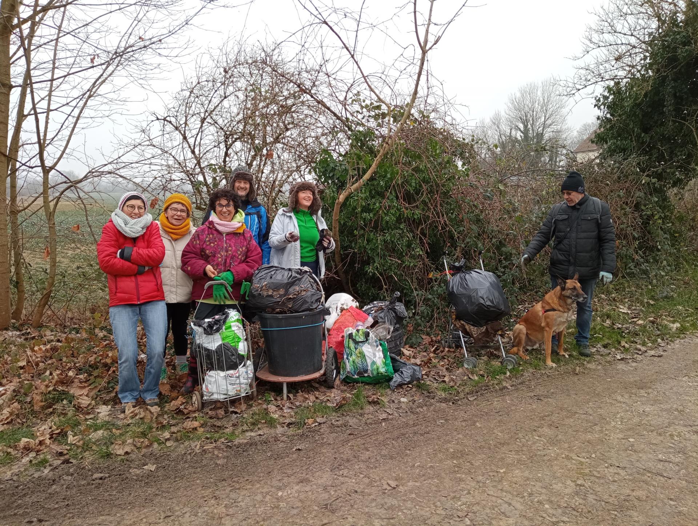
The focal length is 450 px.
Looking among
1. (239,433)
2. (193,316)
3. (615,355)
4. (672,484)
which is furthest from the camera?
(615,355)

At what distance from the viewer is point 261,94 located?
6383mm

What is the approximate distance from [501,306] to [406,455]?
2.23 m

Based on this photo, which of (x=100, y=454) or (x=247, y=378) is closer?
(x=100, y=454)

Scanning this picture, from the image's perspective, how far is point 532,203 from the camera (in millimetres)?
8609

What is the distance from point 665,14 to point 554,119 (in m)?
22.9

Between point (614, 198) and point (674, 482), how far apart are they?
24.7 feet

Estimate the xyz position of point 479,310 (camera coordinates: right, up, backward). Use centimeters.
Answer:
(143, -51, -495)

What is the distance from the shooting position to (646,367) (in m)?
5.23

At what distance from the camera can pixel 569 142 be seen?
22.9m

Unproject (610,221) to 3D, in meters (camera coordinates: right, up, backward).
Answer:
(3.01, 0.48, -5.20)

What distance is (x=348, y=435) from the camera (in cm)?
371

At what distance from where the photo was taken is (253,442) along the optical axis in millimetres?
3586

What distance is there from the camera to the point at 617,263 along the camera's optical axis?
8.77m

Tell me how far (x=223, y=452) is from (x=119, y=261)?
6.01 feet

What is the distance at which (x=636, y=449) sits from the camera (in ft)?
11.2

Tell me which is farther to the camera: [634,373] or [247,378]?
[634,373]

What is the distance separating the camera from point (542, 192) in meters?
8.60

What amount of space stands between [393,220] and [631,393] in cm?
326

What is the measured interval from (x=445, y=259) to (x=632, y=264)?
522cm

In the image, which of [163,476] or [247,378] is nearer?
[163,476]

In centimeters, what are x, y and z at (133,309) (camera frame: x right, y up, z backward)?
(-194, -42, -407)

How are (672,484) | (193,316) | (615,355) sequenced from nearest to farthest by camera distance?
1. (672,484)
2. (193,316)
3. (615,355)
